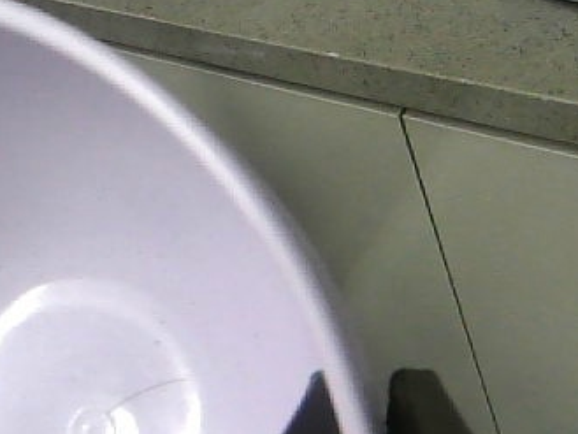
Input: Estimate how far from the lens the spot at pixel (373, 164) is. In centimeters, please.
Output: It's 74.5 cm away.
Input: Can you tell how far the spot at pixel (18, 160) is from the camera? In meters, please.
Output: It's 0.149 m away.
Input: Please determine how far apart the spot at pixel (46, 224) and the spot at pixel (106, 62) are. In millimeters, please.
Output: About 49 mm apart.
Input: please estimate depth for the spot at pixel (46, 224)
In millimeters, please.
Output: About 157 mm.
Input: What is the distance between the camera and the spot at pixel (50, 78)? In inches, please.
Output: Roughly 5.3 in from the viewpoint.
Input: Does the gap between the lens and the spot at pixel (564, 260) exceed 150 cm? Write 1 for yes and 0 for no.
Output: 0
